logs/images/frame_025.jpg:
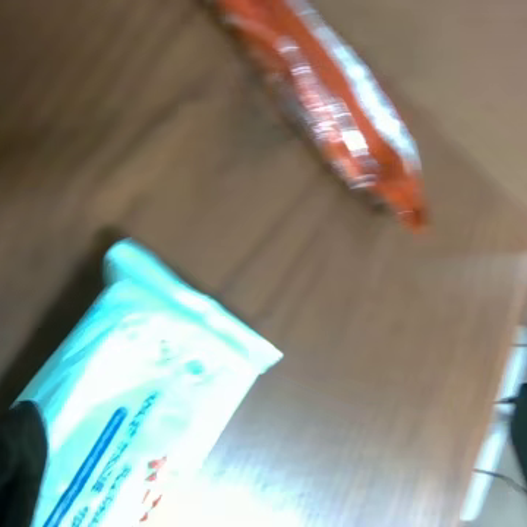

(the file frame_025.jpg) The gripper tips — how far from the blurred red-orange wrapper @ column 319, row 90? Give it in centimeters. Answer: roughly 20.0 centimetres
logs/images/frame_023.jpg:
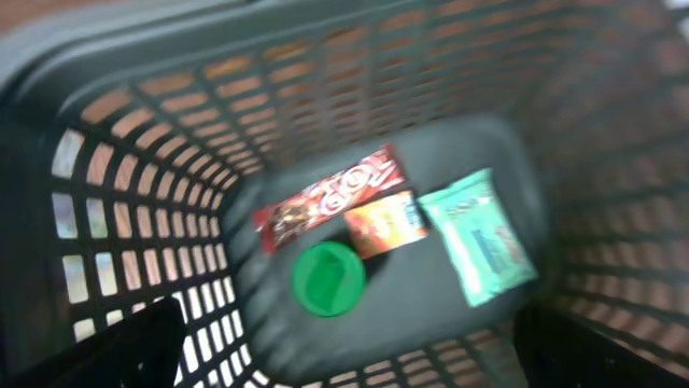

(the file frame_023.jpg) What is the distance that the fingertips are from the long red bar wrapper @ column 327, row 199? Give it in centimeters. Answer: The gap is 28.8 centimetres.
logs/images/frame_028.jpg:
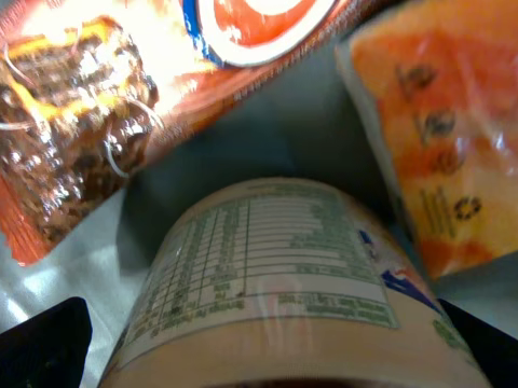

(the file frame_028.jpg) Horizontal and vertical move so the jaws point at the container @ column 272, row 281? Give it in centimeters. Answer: About 0.4 centimetres to the right and 3.3 centimetres up.
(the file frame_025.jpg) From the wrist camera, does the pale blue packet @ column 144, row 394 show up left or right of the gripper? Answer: I'd say left.
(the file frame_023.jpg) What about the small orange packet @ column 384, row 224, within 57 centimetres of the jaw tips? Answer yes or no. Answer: yes
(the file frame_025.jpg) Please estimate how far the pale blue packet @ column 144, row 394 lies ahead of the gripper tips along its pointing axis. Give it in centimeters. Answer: Approximately 8.1 centimetres.
